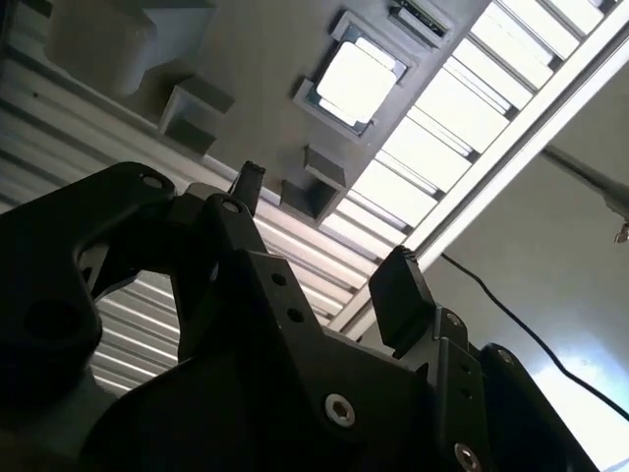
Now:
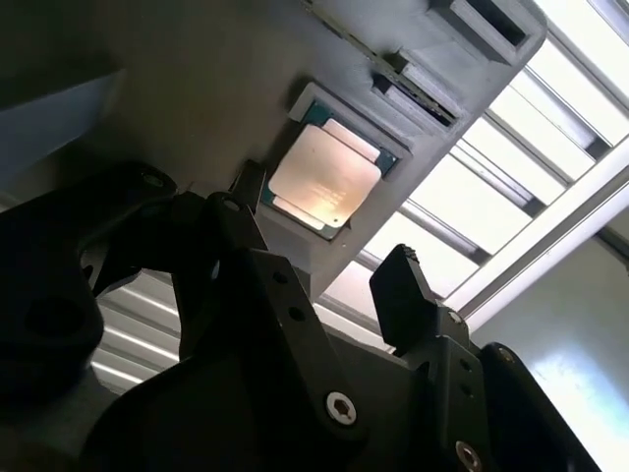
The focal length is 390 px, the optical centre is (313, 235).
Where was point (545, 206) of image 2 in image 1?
[519, 111]
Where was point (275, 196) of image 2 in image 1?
[321, 98]
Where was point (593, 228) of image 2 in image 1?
[556, 128]
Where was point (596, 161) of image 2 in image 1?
[554, 72]
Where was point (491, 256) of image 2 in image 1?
[481, 154]
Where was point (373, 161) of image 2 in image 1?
[391, 69]
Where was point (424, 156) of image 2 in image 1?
[426, 68]
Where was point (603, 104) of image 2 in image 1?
[556, 27]
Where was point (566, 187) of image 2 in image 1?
[533, 94]
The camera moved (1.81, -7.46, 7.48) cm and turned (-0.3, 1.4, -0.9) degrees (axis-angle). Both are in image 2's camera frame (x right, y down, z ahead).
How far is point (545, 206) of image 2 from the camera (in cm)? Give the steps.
Same point in image 1: (519, 111)
Lens distortion: small
Corrected for the turn = (519, 111) rotated by (0.3, -1.4, 0.9) degrees = (509, 113)
Shift in y = 113 - 206 = -93 px
Pixels from centre = 113 - 235 = -122 px
Depth = (focal length · move down - pixels from centre · move ahead) / shift = (390 · (-7.46) - (-122) · 7.48) / (-93) = (-2909.4 - (-912.56)) / (-93) = -1996.84 / (-93) = 21.5 cm
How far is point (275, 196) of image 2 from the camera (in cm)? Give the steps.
Same point in image 1: (321, 98)
Lens distortion: small
Corrected for the turn = (321, 98) rotated by (0.3, -1.4, 0.9) degrees = (314, 96)
Shift in y = 96 - 196 = -100 px
Pixels from centre = 96 - 235 = -139 px
Depth = (focal length · move down - pixels from centre · move ahead) / shift = (390 · (-7.46) - (-139) · 7.48) / (-100) = (-2909.4 - (-1039.72)) / (-100) = -1869.68 / (-100) = 18.7 cm
